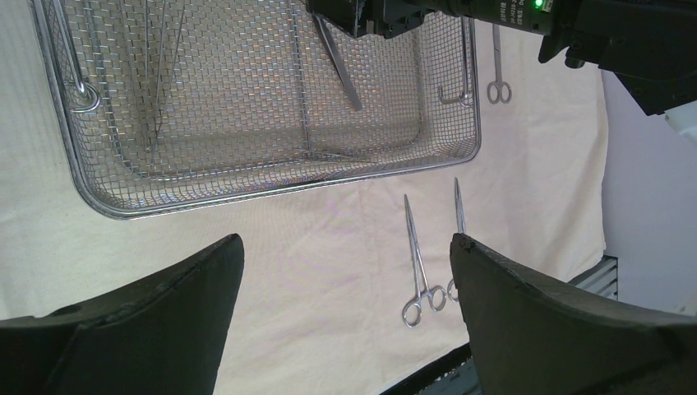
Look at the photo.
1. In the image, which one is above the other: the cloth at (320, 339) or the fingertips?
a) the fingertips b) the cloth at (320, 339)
a
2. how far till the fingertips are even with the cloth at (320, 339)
4 cm.
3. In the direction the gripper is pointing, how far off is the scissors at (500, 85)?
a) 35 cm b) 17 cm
a
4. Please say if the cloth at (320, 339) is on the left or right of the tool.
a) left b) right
a
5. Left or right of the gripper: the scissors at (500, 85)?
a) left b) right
b
